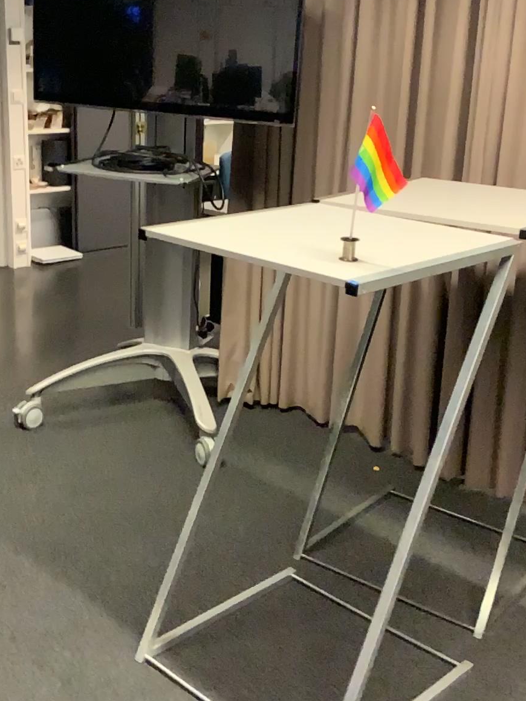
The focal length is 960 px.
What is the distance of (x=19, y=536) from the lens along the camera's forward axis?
2955 mm

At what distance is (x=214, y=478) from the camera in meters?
3.43

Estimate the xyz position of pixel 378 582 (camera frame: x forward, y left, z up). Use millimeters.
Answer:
(2856, -331, -669)

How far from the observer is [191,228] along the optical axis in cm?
208

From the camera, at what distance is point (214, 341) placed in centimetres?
401

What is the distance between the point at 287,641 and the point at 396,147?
5.78ft

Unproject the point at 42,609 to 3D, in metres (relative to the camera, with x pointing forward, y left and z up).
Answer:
(2.60, 0.59, -0.70)

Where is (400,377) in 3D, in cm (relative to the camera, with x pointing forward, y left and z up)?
(342, -48, -10)

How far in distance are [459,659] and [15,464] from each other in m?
1.70

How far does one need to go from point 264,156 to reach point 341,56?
1.56 feet

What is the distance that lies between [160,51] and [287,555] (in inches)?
73.0

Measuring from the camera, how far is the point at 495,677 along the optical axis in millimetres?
2464

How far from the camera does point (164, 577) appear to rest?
252 centimetres

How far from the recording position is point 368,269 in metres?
1.86

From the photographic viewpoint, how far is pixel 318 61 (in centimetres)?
367

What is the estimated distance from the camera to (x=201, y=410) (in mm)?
3420
